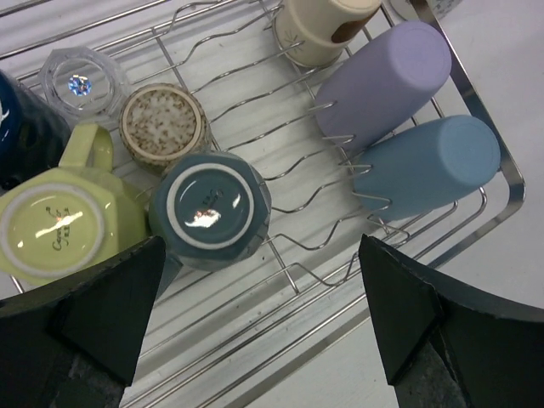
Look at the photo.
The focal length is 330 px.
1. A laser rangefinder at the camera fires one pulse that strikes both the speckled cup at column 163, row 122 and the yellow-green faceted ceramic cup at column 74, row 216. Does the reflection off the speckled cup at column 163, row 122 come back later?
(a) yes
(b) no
(a)
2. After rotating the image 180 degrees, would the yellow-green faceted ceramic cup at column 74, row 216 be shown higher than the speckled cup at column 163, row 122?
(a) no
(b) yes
(b)
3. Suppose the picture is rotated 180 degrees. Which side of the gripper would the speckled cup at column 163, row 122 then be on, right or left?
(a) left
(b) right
(b)
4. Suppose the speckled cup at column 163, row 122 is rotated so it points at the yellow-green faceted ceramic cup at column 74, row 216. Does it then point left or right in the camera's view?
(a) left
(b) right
(a)
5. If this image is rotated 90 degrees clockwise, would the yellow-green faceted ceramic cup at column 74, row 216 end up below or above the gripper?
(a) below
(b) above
(b)
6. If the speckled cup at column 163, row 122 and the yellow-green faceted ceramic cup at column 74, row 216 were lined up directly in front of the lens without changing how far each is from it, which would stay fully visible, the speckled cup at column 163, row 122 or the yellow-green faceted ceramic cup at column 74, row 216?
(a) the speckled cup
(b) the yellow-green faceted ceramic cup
(b)
